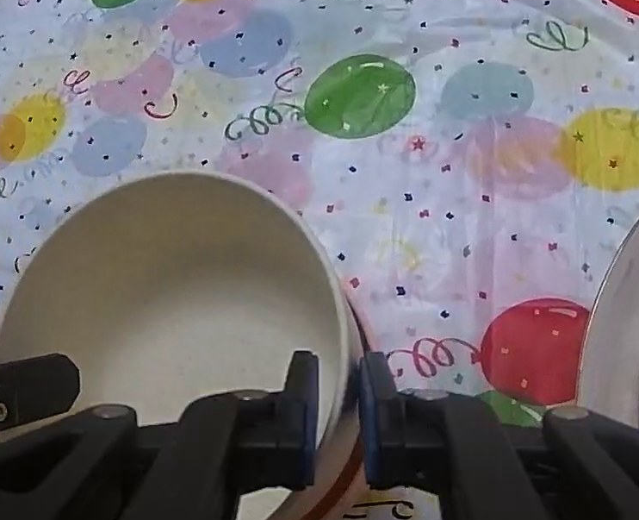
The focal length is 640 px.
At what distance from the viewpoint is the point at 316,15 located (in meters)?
0.31

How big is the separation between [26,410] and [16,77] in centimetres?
28.7

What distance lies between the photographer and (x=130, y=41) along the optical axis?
343 mm

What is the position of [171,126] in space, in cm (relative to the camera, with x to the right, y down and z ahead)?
(-7.5, -6.7, 31.3)

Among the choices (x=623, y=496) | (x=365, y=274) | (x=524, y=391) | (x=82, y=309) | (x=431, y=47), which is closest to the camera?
(x=623, y=496)

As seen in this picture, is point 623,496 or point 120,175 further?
point 120,175

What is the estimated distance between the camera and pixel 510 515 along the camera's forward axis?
2.52 inches

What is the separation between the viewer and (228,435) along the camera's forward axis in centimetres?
8.8

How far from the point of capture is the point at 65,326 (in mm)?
180

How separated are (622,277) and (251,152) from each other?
17.4cm

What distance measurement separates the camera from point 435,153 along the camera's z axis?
10.61 inches

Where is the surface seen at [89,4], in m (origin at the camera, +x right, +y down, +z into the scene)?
(-0.148, -0.159, 0.366)

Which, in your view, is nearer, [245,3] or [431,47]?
[431,47]

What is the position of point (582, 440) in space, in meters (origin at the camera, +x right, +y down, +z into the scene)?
(0.036, 0.025, 0.081)

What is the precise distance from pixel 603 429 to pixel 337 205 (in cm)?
19.8

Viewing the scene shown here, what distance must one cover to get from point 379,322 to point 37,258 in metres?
0.13

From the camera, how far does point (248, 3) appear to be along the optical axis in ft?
1.08

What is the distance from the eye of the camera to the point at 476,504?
0.07m

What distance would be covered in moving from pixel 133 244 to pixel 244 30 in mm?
181

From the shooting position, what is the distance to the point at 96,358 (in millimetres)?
186

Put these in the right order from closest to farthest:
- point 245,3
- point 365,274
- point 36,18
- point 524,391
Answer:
point 524,391
point 365,274
point 245,3
point 36,18

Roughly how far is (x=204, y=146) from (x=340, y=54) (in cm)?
7.9

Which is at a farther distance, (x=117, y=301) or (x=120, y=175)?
(x=120, y=175)
